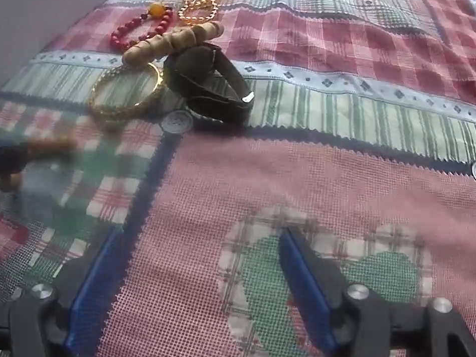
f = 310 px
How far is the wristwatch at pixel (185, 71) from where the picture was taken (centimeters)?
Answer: about 21.8 cm
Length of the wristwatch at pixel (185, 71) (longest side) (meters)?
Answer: about 0.069 m
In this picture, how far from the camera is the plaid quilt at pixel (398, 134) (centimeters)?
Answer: about 19.2 cm
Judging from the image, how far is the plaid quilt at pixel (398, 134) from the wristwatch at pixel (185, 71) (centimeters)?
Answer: about 16.4 cm
